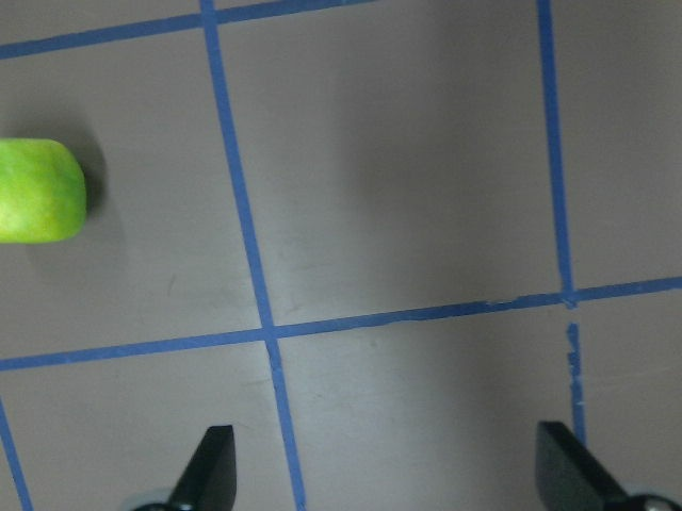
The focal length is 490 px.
Of the surface at 346,487 and the surface at 94,120, the more remote from the camera is the surface at 346,487.
The distance from the camera to the surface at 153,218 comes out to 38.3 centimeters.
The surface at 368,371 is at a depth of 40.5 centimeters.
As far as I can tell, the surface at 273,151 is 37.1 centimeters from the camera.
Measured in 3D, the distance from the surface at 431,439 to the surface at 346,487 is 8.4 centimeters.
